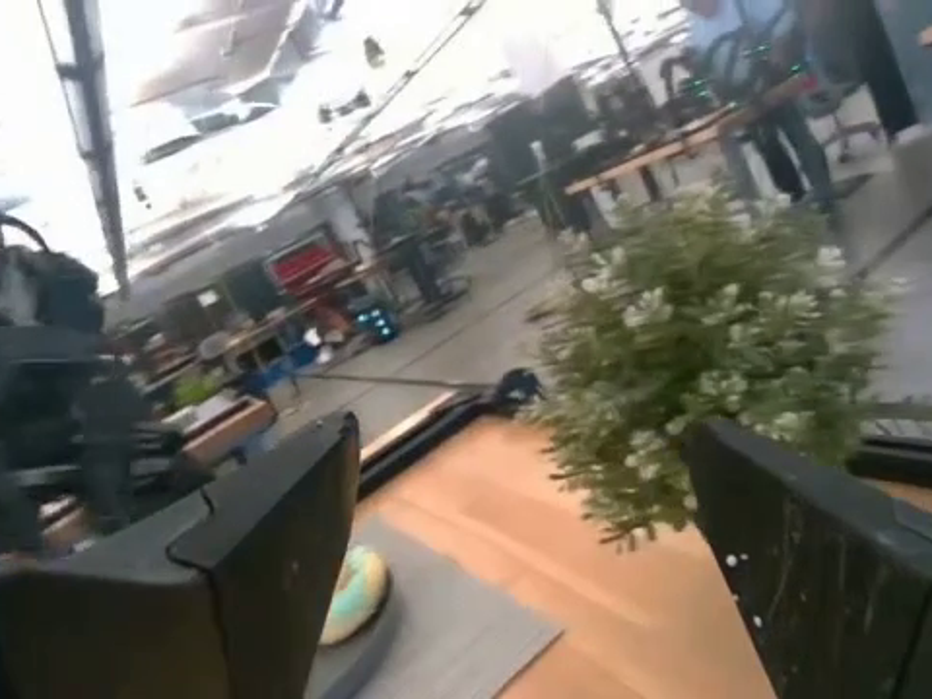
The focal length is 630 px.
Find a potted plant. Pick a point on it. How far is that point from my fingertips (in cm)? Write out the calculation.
Where the fingertips would meet: pixel (533, 451), depth ~ 10.9 cm
Potted plant: pixel (715, 321), depth ~ 25.5 cm
Ahead = object depth - fingertip depth = 25.5 - 10.9 = 14.6 cm
Right of the fingertips ~ 8.8 cm
Down from the fingertips ~ -2.8 cm
Total distance = sqrt(ahead**2 + right**2 + down**2) = sqrt(14.6**2 + 8.8**2 + (-2.8)**2) = 17.3 cm
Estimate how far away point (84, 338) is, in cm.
40.4
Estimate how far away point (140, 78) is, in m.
3.409
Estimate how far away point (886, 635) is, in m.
0.065
